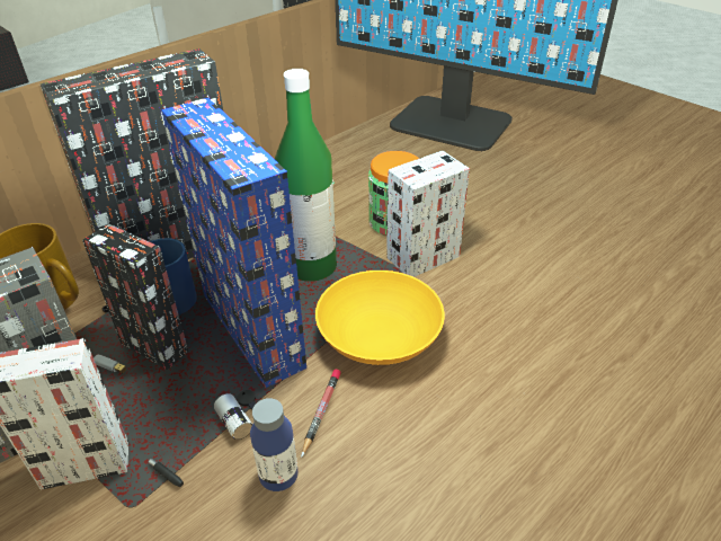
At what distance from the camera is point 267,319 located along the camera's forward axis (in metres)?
0.71

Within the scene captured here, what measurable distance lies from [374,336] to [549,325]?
239 mm

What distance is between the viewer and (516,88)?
4.713 feet

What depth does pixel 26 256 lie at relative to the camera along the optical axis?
646 millimetres

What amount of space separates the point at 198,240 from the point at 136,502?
12.43 inches

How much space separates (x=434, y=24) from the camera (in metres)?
1.20

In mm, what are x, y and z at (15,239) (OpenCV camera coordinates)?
(-482, -43, 875)

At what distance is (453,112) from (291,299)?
736 mm

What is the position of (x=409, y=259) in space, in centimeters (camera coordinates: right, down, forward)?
(7.1, -1.5, 90.9)

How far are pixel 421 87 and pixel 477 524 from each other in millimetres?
1423

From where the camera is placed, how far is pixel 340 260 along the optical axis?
3.161ft

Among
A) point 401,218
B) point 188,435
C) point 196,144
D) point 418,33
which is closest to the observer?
point 196,144

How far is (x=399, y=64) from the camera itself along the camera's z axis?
1707 millimetres

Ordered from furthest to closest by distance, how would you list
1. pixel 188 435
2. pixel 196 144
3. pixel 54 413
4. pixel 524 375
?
pixel 524 375
pixel 188 435
pixel 196 144
pixel 54 413

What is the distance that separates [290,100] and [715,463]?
64.1 centimetres

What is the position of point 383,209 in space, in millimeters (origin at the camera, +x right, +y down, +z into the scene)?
(36, -95, 974)

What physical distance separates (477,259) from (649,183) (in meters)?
0.40

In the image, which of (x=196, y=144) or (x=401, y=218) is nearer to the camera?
(x=196, y=144)

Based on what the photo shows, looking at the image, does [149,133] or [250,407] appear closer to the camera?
[250,407]

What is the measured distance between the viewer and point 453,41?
119.7 cm

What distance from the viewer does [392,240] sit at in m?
0.93

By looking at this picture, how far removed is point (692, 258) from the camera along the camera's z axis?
95.8 cm
